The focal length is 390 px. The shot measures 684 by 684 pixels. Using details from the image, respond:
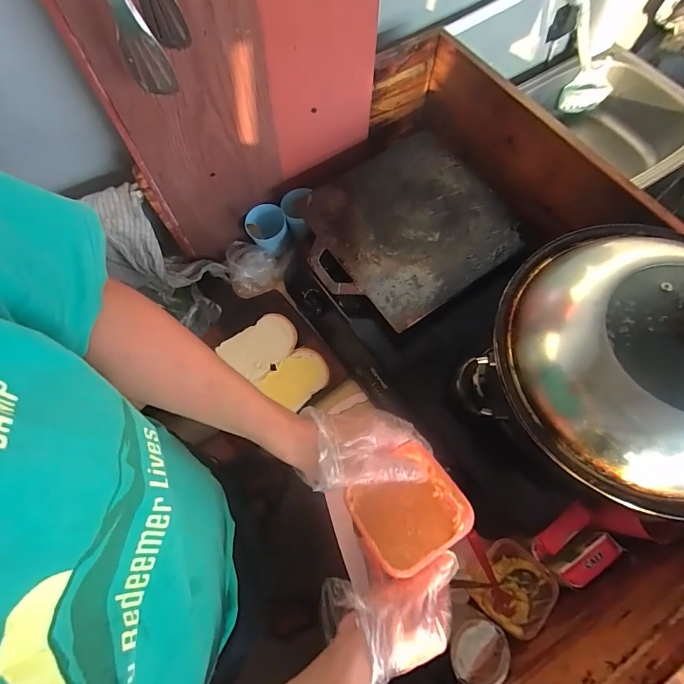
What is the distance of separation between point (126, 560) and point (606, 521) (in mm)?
609

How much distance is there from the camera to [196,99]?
512mm

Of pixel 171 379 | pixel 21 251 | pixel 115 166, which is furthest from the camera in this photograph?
pixel 115 166

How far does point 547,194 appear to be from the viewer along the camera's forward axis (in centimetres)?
62.8

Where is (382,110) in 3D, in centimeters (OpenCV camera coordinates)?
(7.5, -42.7, 72.2)

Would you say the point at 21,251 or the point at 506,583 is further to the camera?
the point at 506,583

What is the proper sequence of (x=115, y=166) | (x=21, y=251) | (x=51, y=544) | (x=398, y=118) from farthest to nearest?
(x=398, y=118) → (x=115, y=166) → (x=21, y=251) → (x=51, y=544)

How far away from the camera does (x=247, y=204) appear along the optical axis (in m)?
0.70

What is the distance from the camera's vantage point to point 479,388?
0.59 m

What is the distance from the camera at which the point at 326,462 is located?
359 mm

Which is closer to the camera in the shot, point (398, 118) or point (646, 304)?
point (646, 304)

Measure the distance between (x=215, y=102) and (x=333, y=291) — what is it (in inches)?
11.83

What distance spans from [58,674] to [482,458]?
558 mm

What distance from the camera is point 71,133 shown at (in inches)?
23.14

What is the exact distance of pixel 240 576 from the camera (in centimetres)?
113.1

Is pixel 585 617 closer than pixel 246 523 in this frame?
Yes

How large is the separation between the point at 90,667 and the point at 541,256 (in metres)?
0.54

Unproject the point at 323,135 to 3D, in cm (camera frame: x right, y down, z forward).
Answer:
(-3.1, -36.1, 68.3)

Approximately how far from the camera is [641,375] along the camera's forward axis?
1.196ft

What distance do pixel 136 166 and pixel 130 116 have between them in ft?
0.23

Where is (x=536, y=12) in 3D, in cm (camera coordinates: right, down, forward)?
(42.2, -71.6, 85.1)

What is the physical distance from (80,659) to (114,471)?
9.6 centimetres

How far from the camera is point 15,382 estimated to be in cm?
20.9
